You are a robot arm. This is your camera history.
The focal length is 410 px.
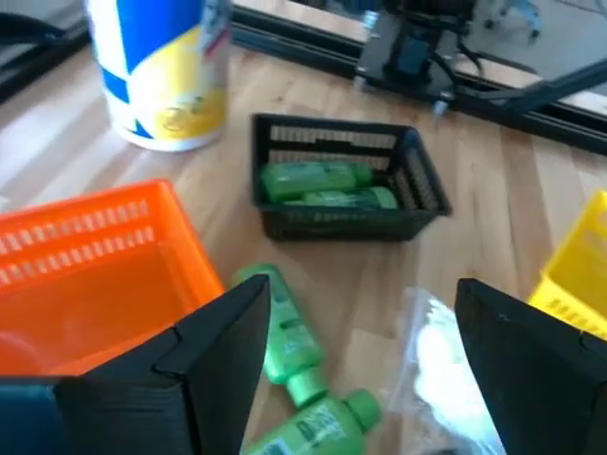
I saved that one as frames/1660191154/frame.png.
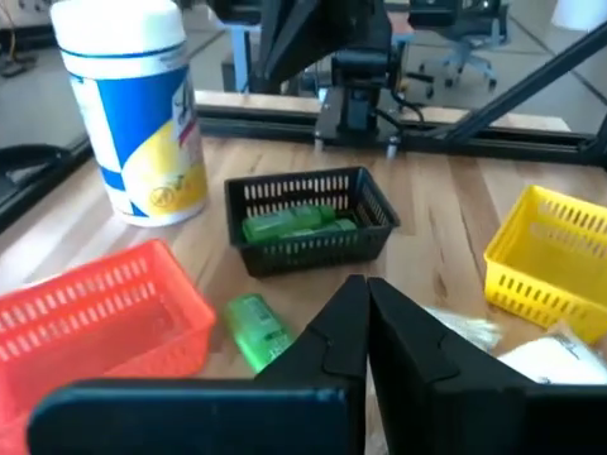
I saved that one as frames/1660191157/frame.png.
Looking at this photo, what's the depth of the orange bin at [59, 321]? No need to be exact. 34 centimeters, roughly.
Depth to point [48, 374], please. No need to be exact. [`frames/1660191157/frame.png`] Estimated at 32 centimeters.
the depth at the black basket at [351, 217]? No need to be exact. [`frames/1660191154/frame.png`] 32 centimeters from the camera.
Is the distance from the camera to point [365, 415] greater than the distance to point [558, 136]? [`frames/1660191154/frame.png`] nope
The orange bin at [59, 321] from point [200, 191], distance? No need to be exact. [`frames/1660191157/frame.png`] It's about 20 centimeters.
